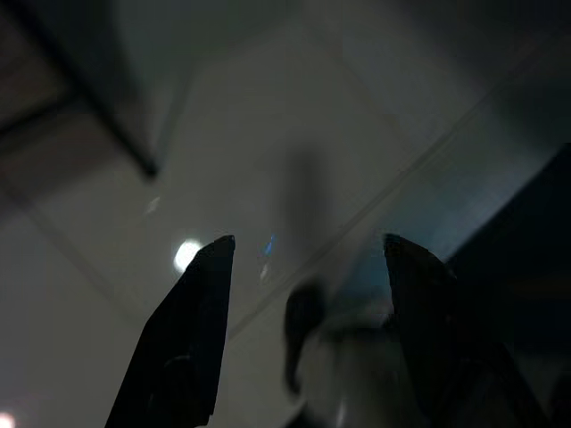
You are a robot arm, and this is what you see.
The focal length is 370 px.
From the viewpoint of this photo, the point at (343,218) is 650mm away.
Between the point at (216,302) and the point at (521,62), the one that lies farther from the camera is the point at (521,62).
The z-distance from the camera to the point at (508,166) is 815mm.
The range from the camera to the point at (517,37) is 871mm.
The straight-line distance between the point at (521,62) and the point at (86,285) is 1040mm.
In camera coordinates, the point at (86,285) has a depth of 567mm.
